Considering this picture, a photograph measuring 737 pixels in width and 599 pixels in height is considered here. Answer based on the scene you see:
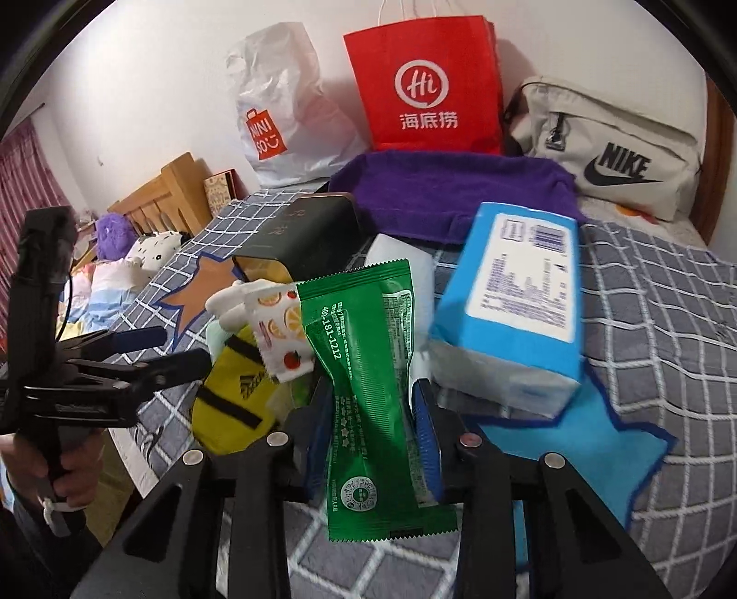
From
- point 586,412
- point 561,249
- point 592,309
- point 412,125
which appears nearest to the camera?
point 586,412

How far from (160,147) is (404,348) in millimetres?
1329

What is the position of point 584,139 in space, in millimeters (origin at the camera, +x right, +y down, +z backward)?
(302, -250, -265)

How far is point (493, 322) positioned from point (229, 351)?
7.35 inches

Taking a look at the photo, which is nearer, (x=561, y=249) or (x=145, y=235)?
(x=561, y=249)

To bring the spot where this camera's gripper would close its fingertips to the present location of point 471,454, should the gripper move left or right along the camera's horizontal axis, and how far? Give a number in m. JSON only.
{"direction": "right", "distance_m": 0.026}

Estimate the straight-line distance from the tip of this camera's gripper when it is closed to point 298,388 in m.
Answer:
0.05

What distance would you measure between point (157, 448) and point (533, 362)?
0.29 m

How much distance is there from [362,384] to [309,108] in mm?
465

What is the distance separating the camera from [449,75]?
0.30 metres

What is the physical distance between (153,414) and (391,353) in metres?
0.26

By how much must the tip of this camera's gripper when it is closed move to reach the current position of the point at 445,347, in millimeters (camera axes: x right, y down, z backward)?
(37, -19, -18)

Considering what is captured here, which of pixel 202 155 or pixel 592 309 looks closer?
pixel 592 309

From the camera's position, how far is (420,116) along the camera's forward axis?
1.226ft

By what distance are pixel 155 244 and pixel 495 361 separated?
4.871 feet

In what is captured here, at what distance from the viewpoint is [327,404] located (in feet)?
0.32

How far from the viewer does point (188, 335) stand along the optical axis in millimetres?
274

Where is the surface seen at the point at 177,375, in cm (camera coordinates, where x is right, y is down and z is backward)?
(-10.9, 3.4, -12.7)

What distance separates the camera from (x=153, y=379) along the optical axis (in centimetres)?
10.9

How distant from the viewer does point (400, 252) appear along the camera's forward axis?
0.21 metres

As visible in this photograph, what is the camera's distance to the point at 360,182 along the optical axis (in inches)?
16.92

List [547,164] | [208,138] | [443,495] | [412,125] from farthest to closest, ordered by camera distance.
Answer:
1. [208,138]
2. [412,125]
3. [547,164]
4. [443,495]

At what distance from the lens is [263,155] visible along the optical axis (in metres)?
0.45

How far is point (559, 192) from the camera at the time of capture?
28.2 centimetres

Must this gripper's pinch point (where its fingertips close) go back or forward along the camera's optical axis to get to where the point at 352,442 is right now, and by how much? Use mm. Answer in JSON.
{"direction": "back", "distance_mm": 19}

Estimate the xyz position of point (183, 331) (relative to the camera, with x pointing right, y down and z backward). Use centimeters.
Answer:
(-22.7, 2.1, -28.2)
